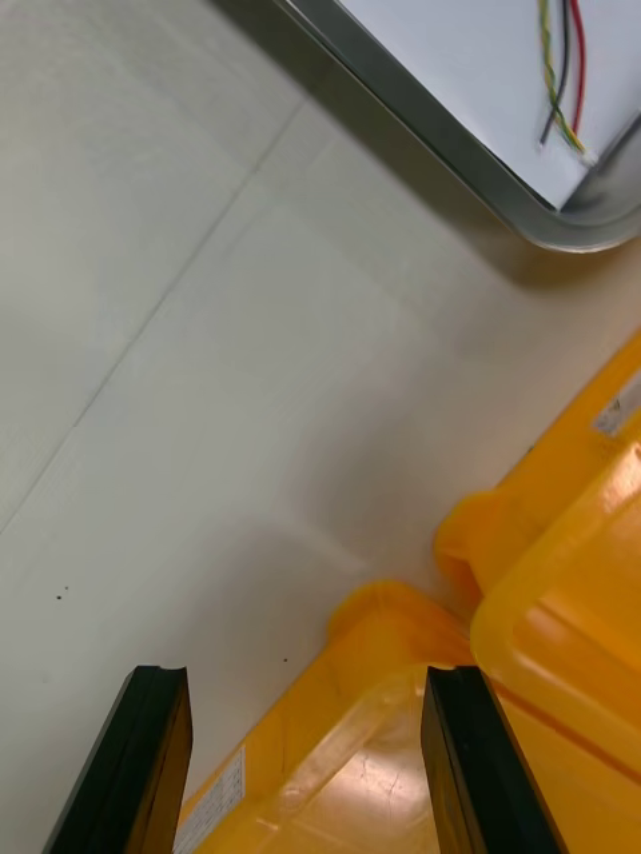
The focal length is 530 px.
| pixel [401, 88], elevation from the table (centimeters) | 2.0 |
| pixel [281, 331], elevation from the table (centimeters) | 0.0 |
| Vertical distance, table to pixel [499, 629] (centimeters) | 6.5 |
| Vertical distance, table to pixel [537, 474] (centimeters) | 1.6 |
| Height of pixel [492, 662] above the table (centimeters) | 6.6 |
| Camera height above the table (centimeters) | 21.5 |
